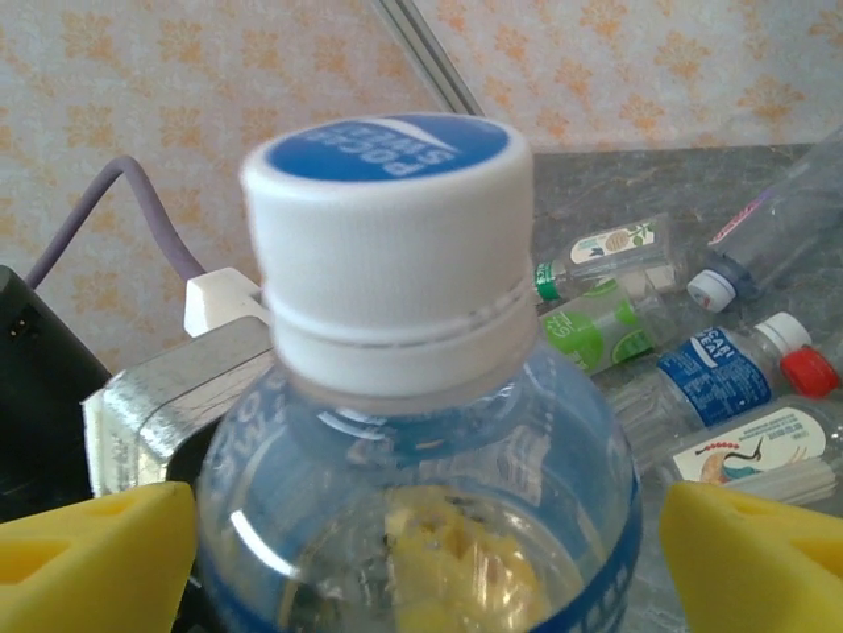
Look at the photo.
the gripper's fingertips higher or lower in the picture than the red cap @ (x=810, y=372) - lower
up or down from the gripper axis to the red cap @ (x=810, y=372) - down
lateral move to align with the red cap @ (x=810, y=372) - right: 23.7 cm
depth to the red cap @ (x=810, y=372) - 31.5 cm
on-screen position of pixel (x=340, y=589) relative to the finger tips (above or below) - below
